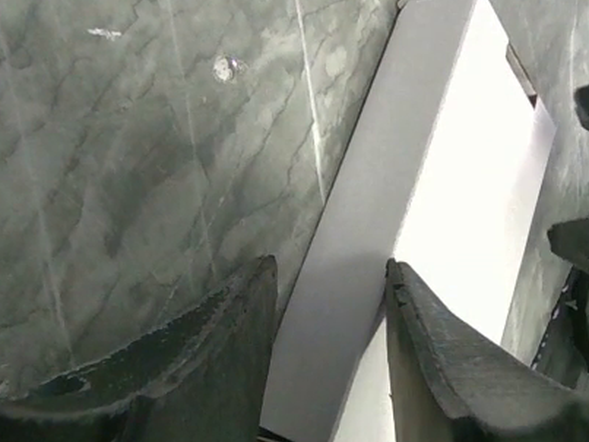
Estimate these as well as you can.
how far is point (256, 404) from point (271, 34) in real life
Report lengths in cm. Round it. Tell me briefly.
Looks like 8 centimetres.
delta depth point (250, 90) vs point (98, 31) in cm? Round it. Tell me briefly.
Just about 3 centimetres.
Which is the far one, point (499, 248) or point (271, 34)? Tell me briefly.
Point (499, 248), I'd say.
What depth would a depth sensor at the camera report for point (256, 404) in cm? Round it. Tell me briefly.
Close to 14 centimetres.
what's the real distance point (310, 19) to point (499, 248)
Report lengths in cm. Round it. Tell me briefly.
roughly 9 centimetres
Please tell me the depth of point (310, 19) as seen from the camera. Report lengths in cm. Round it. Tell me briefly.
The depth is 16 centimetres.
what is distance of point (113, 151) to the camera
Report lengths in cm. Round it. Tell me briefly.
12 centimetres or so.
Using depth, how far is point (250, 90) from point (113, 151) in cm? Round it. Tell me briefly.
The distance is about 4 centimetres.
